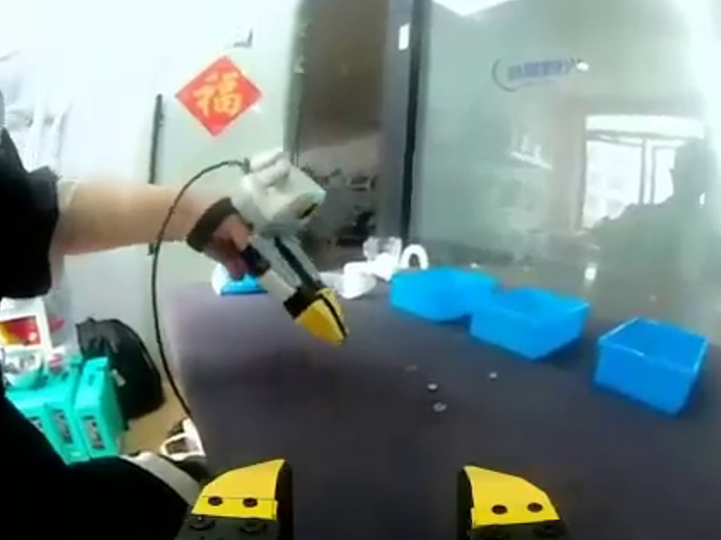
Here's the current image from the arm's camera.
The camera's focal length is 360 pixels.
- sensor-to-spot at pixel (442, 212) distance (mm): 982
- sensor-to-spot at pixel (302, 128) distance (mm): 1769
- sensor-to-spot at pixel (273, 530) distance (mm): 65
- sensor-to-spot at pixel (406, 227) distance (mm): 1065
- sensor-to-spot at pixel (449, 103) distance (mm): 915
